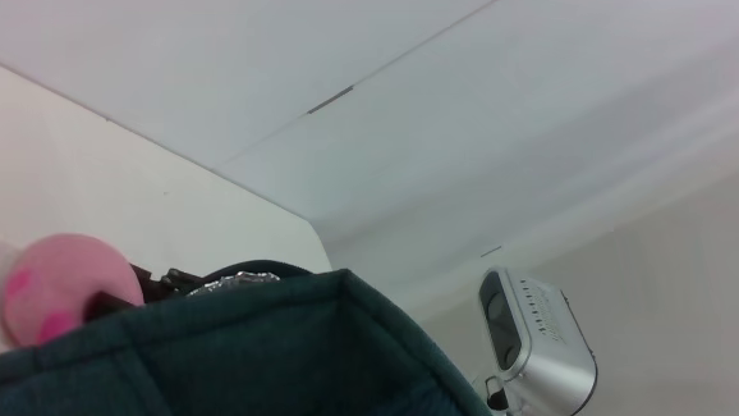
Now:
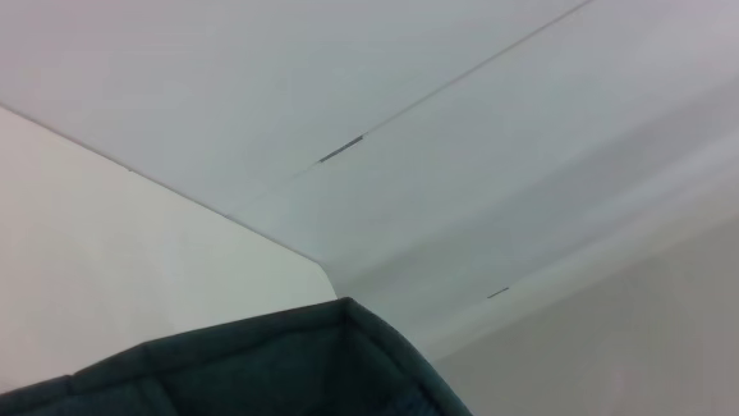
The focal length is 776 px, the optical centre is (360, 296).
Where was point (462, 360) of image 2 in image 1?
[452, 319]
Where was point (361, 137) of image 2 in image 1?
[350, 87]
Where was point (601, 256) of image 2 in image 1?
[594, 215]
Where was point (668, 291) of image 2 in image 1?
[660, 250]
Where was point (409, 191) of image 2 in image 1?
[401, 145]
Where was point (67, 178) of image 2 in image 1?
[39, 126]
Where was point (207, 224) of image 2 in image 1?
[190, 178]
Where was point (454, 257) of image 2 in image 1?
[446, 215]
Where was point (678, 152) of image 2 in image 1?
[676, 108]
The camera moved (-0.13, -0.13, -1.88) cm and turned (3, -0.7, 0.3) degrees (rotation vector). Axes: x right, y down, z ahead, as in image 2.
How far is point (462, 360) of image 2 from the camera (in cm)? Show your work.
In image 1: (452, 319)
Lens distortion: small
With the camera's turn undone = (452, 319) rotated by (-3, 0.7, -0.3) degrees = (462, 359)
Parallax in y = 359 - 360 = -1 px, too small to triangulate
Depth ≈ 178.2 cm
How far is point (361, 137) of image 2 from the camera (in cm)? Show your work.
In image 1: (350, 87)
Lens distortion: small
With the camera's turn undone = (350, 87) rotated by (-3, 0.7, -0.3) degrees = (359, 130)
Parallax in y = 130 - 137 = -7 px, too small to triangulate
Depth ≈ 66.3 cm
